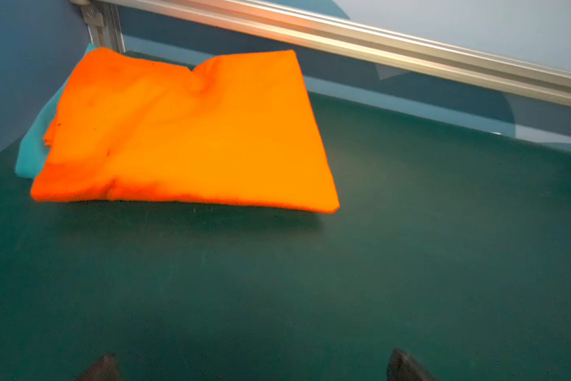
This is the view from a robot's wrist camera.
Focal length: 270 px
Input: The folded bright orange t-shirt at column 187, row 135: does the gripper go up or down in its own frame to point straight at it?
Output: Up
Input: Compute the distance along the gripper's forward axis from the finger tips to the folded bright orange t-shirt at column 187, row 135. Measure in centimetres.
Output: About 13.7 cm
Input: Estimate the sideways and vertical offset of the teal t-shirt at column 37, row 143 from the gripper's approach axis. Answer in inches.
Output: Left: 6.5 in, then up: 1.1 in
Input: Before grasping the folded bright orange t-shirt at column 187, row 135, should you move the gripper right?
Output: No
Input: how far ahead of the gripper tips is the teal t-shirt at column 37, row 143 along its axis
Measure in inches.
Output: About 5.6 in
